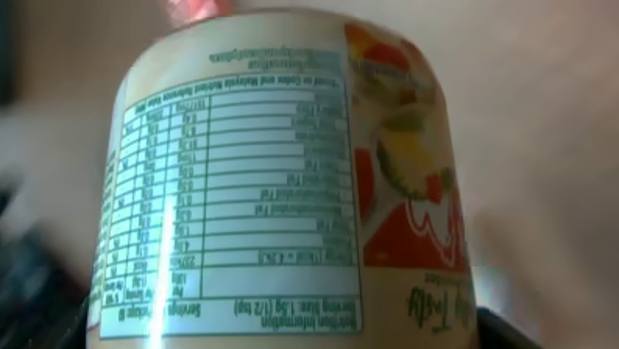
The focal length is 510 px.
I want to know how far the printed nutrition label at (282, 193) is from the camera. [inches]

2.7 in.

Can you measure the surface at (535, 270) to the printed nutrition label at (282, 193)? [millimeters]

Looks like 148 mm.

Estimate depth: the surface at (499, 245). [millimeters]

Approximately 193 mm.

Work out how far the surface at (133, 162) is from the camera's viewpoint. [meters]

Roughly 0.078 m.

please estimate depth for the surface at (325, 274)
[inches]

2.7 in, roughly.

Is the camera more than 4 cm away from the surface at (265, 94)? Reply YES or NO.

YES

